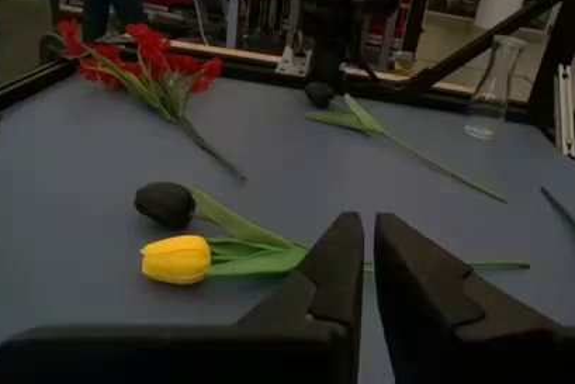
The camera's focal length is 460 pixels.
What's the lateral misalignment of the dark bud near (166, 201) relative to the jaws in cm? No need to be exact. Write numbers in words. left: fourteen centimetres
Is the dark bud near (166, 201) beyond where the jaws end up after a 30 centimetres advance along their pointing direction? no
